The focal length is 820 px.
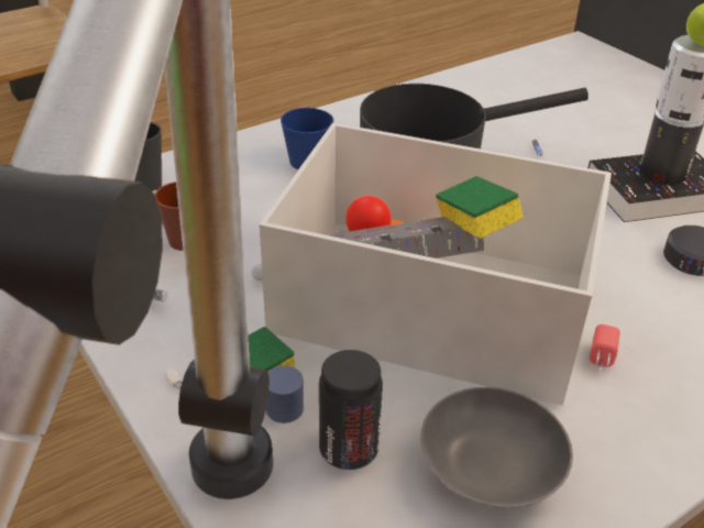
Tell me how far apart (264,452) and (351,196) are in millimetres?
464

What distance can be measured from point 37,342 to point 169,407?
65.7 centimetres

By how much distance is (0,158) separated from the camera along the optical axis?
2.71m

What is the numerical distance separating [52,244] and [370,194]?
90.2 cm

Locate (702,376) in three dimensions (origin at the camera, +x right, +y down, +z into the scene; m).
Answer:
(0.432, 0.139, 1.010)

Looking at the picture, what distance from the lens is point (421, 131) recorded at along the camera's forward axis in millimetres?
1425

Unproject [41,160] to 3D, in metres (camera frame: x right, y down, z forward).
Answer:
(-0.127, -0.043, 0.335)

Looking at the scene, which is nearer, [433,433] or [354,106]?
[433,433]

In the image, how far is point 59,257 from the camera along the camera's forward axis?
30.4 cm

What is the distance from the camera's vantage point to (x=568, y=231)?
3.682 ft

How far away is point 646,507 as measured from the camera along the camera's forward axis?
2.814 ft

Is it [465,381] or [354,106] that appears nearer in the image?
[465,381]

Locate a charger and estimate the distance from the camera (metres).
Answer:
(604, 345), 0.999 metres

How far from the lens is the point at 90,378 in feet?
6.36

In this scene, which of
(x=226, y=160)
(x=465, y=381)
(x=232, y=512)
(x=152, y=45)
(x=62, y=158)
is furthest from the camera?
(x=465, y=381)

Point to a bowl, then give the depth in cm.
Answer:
[496,448], 91.0 cm

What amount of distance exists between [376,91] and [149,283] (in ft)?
3.42

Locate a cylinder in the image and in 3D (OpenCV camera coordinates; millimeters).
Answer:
(285,394), at (-74, 144, 907)

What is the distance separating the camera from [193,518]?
0.83 metres

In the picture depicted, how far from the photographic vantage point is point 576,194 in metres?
1.08

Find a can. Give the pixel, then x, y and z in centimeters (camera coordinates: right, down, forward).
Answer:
[670, 150], at (48.5, -17.3, 124.8)
